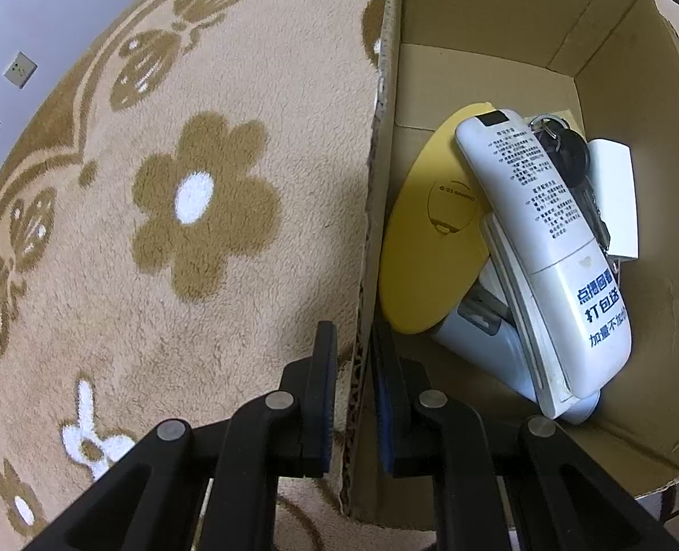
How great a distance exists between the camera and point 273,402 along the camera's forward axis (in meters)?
0.080

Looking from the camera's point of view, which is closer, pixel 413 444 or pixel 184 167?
pixel 413 444

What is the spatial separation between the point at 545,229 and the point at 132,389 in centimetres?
24.9

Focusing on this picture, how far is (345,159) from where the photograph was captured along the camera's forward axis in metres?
0.194

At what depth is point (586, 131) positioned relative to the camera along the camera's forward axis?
176mm

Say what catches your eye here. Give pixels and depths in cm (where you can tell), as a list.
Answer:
- yellow oval disc [424, 246]: 15.7 cm
- white remote control [544, 240]: 12.5 cm
- white card [613, 189]: 13.0 cm
- open cardboard box [384, 97]

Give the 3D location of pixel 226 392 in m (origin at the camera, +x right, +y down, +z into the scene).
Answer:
(-0.064, 0.068, 0.187)

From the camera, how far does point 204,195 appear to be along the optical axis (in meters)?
0.204

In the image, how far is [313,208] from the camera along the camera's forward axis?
0.633 ft

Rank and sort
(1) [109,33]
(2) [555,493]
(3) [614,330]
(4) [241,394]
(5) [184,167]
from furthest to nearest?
1. (1) [109,33]
2. (5) [184,167]
3. (4) [241,394]
4. (3) [614,330]
5. (2) [555,493]

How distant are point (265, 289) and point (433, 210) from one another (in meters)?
0.098

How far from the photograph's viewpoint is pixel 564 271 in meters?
0.121

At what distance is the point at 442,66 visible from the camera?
0.189 m

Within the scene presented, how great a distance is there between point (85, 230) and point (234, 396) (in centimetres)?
16.8

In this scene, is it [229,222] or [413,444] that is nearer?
[413,444]

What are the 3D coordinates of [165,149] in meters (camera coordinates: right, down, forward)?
(-0.122, -0.085, 0.213)

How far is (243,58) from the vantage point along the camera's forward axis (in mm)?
215

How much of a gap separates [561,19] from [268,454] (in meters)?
0.242
